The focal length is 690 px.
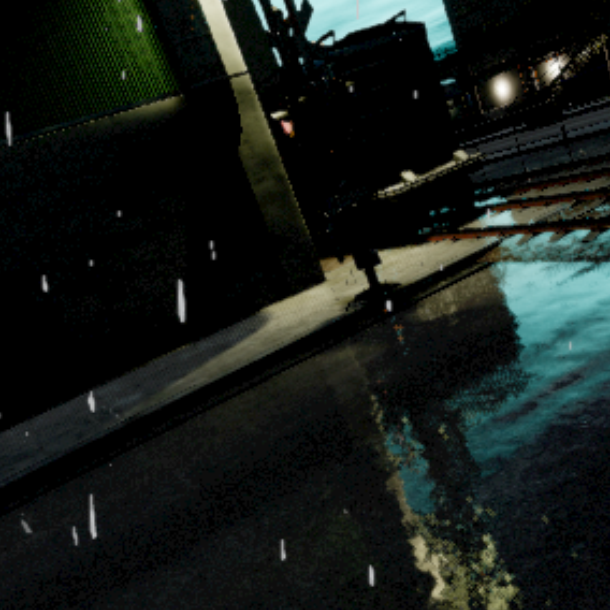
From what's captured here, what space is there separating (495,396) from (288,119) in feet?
24.6

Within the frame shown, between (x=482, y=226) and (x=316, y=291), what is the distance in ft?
13.7

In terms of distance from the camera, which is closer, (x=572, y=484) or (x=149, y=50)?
(x=572, y=484)

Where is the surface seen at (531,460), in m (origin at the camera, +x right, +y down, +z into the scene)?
(1.94, 1.33, 5.56)

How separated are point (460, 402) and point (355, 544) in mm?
2485

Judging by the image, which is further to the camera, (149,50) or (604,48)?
(604,48)

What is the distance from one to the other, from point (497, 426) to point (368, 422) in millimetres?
1797

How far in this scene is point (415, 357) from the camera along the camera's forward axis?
31.0 feet

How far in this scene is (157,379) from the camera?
13.2 meters

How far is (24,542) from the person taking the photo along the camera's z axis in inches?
329

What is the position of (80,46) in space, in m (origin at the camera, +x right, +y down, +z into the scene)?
(-4.35, -5.04, 14.82)

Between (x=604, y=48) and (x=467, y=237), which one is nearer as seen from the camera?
(x=467, y=237)

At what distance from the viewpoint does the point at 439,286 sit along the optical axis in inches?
500

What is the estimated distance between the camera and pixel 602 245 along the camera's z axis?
35.9ft

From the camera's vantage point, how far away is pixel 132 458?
993 centimetres

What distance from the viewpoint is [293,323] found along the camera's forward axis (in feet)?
44.2

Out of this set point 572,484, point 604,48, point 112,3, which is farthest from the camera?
point 604,48

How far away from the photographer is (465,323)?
398 inches

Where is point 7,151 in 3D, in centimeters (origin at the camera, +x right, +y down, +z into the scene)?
(-560, -285, 1426)

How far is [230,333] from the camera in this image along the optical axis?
1484 centimetres

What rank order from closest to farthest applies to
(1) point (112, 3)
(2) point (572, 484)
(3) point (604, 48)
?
(2) point (572, 484) → (1) point (112, 3) → (3) point (604, 48)

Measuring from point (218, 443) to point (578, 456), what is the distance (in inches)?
201

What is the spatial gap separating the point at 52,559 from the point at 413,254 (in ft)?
34.9
